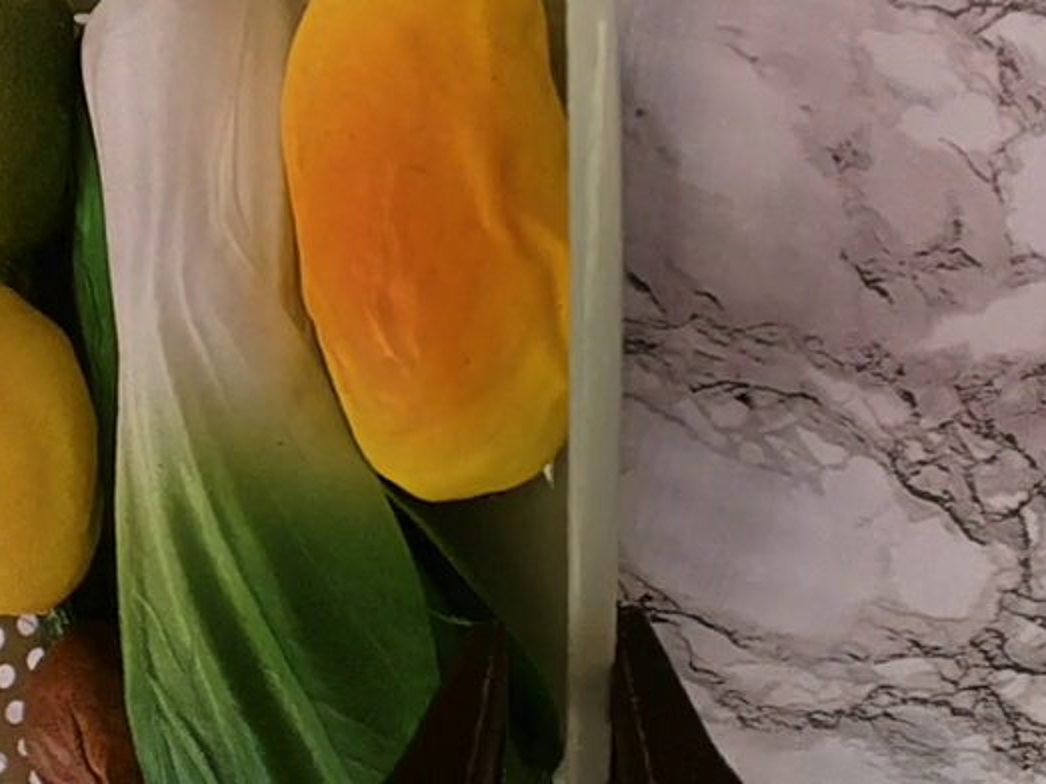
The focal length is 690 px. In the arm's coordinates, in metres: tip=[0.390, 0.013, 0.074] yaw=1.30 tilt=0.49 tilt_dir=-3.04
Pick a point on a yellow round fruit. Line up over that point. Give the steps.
Yellow round fruit: pixel (5, 423)
Where the gripper would land: (596, 514)
Error right in the picture ~ -0.129 m
Error up in the picture ~ 0.024 m
Picture right, in the arm's axes = (cos(yaw), sin(yaw)) = (cos(1.30), sin(1.30)) = (0.267, 0.964)
Picture up, in the arm's axes = (-sin(yaw), cos(yaw)) = (-0.964, 0.267)
Move = error right * picture right + error up * picture up = -0.129 * (0.267, 0.964) + 0.024 * (-0.964, 0.267) = (-0.058, -0.118) m
Target = tip + move = (0.390, 0.013) + (-0.058, -0.118) = (0.332, -0.105) m
Distance to move = sqrt((-0.058)**2 + (-0.118)**2) = 0.131 m
Lined up already (within 0.02 m)? 0.131 >= 0.02, so no
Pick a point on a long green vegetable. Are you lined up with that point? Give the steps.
Long green vegetable: pixel (281, 663)
Where the gripper would land: (596, 514)
Error right in the picture ~ -0.047 m
Error up in the picture ~ -0.012 m
Picture right, in the arm's axes = (cos(yaw), sin(yaw)) = (cos(1.30), sin(1.30)) = (0.267, 0.964)
Picture up, in the arm's axes = (-sin(yaw), cos(yaw)) = (-0.964, 0.267)
Move = error right * picture right + error up * picture up = -0.047 * (0.267, 0.964) + (-0.012) * (-0.964, 0.267) = (-0.001, -0.049) m
Target = tip + move = (0.390, 0.013) + (-0.001, -0.049) = (0.389, -0.036) m
Distance to move = sqrt((-0.001)**2 + (-0.049)**2) = 0.049 m
Lined up (within 0.02 m)? 0.049 >= 0.02, so no
